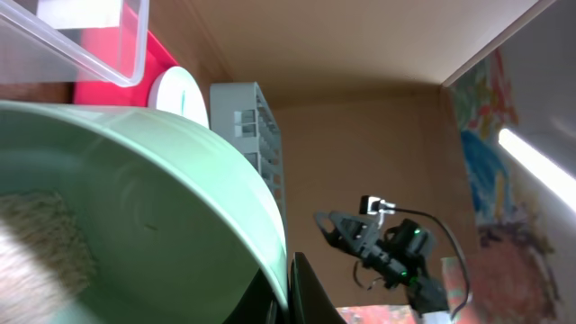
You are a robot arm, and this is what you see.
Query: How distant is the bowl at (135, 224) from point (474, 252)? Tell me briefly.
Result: Close to 1203 mm.
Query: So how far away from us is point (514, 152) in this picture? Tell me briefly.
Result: 794 mm, roughly.
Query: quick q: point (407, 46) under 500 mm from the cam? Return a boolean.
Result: false
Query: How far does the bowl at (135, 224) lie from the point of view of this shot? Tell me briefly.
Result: Depth: 138 mm.
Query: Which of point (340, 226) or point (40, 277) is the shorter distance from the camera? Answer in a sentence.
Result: Point (40, 277) is nearer.
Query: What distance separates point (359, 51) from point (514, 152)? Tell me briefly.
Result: Close to 508 mm.
